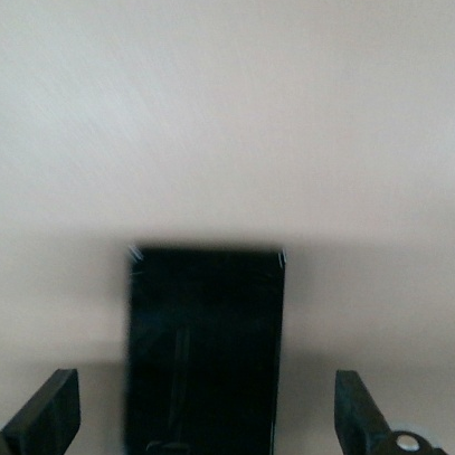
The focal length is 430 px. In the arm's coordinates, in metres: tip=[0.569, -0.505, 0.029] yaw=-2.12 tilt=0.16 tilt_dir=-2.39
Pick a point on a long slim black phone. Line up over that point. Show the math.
Long slim black phone: at (204, 358)
Spot straight below the gripper: (204, 361)
Gap right in the image ≈ 0.000 m
Gap up in the image ≈ 0.001 m
Image right, in the arm's axes = (cos(yaw), sin(yaw)) = (cos(-2.12), sin(-2.12)) = (-0.522, -0.853)
Image up, in the arm's axes = (-sin(yaw), cos(yaw)) = (0.853, -0.522)
Move = gap right × image right + gap up × image up = 0.000 × (-0.522, -0.853) + 0.001 × (0.853, -0.522) = (0.001, -0.001) m
Goal = tip + move = (0.569, -0.505) + (0.001, -0.001) = (0.570, -0.506) m
Length of the move = √(0.001² + (-0.001)²) = 0.001 m
Already lined up (within 0.02 m)? 0.001 < 0.02, so yes
